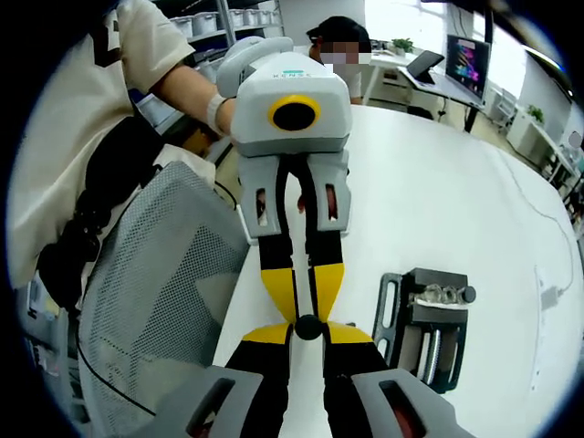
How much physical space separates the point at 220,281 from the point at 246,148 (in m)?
0.212

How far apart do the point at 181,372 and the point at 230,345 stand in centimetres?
11.7

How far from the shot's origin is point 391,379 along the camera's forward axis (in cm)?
4.7

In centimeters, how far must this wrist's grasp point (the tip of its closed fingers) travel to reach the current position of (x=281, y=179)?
10.2

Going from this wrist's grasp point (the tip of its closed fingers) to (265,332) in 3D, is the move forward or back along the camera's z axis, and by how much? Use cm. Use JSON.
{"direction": "back", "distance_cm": 3.7}

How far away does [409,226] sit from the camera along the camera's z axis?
258 millimetres

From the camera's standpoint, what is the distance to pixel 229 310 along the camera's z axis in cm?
22.6

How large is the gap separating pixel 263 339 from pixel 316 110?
4.65 inches

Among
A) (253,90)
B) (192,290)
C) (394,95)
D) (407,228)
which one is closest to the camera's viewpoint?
(253,90)

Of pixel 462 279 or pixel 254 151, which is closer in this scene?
pixel 254 151

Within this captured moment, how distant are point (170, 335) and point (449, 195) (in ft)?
1.674

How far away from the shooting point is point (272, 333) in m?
0.089

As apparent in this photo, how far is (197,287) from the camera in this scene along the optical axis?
234mm

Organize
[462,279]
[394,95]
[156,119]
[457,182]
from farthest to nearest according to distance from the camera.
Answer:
[394,95] → [156,119] → [457,182] → [462,279]

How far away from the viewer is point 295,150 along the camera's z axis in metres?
0.123

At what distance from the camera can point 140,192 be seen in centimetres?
16.0

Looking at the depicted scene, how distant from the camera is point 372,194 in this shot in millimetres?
294

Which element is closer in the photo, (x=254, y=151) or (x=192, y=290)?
(x=254, y=151)

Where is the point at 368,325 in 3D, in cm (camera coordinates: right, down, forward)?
(7.7, 10.9, 19.9)

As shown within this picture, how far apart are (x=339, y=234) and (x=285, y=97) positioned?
0.090 metres

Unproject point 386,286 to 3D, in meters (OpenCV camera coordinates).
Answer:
(0.103, 0.067, 0.215)

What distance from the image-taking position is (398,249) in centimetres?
24.3

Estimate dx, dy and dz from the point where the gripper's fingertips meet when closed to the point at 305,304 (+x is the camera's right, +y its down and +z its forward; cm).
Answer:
(-0.1, 2.5, 9.6)

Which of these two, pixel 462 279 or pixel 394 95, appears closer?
pixel 462 279

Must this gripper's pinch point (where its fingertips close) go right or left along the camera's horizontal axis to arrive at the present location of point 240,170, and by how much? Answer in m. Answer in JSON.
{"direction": "left", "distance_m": 0.048}

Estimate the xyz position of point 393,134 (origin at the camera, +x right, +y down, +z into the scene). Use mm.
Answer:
(218, -234, 383)

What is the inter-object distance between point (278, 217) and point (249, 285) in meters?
0.150
